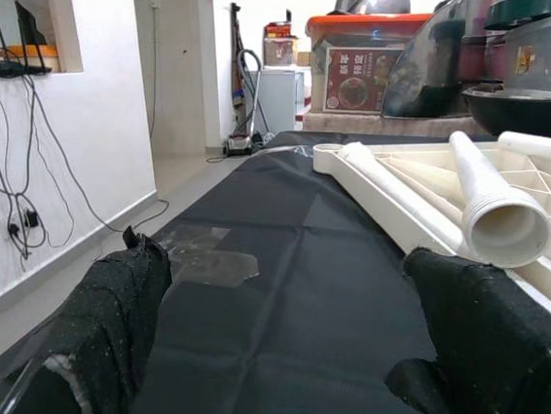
What is the distance between the spot at pixel <186, 383> and the orange lid at <370, 18>, measured point to point? Give it in cm.
=> 118.1
Which is at less depth: the orange lid at <370, 18> or the spot at pixel <186, 383>?
=> spot at pixel <186, 383>
Is the spot at pixel <525, 142> nearer to the camera than the spot at pixel <432, 381>, or the other way round?
=> spot at pixel <432, 381>
Let me check the distance from the spot at pixel <432, 381> to the spot at pixel <358, 270>. Give it in cm.
=> 24.9
